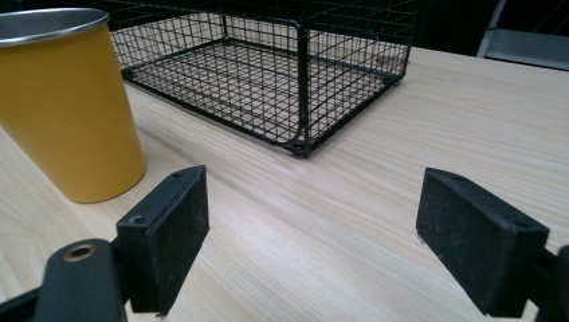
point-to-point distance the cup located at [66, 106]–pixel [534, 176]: 0.315 metres
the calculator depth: not visible
